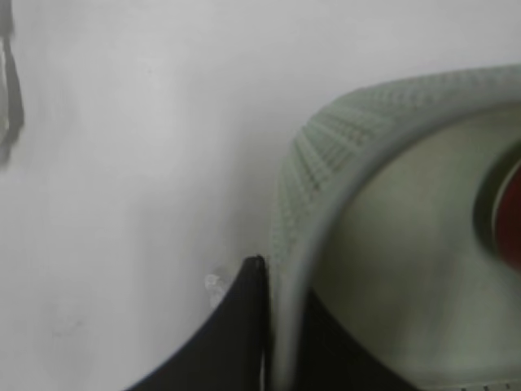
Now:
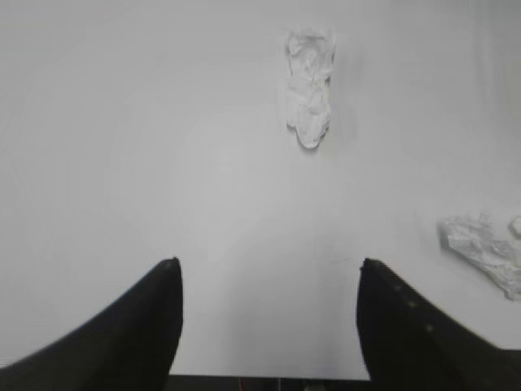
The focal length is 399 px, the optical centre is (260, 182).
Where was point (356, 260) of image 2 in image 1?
[92, 321]
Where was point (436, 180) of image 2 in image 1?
[211, 195]
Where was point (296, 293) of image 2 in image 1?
[8, 371]
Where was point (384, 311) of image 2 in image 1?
on the gripper
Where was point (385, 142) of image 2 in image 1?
[125, 138]
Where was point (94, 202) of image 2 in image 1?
out of view
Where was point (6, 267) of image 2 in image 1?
out of view
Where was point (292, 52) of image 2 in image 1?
out of view
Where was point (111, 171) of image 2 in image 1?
out of view
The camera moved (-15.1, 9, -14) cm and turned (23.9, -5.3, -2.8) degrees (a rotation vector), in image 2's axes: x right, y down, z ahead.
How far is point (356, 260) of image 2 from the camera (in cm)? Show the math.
Match in image 1: (92, 321)
Lens distortion: small
With the camera's turn undone = (92, 321) rotated by (-23.9, 5.3, 2.8) degrees = (82, 532)
Shift in x = 82 − 356 = -274 px
Pixels from centre = 82 − 260 = -178 px
Depth = (focal length × move right − pixels from centre × move ahead) / shift = (399 × (-15.1) − (-178) × (-14)) / (-274) = (-6024.9 − 2492) / (-274) = -8516.9 / (-274) = 31.1 cm
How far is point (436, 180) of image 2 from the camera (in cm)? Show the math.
Match in image 1: (211, 195)
Lens distortion: small
With the camera's turn undone = (211, 195) rotated by (-23.9, 5.3, 2.8) degrees = (240, 372)
Shift in x = 240 − 436 = -196 px
Pixels from centre = 240 − 260 = -20 px
Depth = (focal length × move right − pixels from centre × move ahead) / shift = (399 × (-15.1) − (-20) × (-14)) / (-196) = (-6024.9 − 280) / (-196) = -6304.9 / (-196) = 32.2 cm
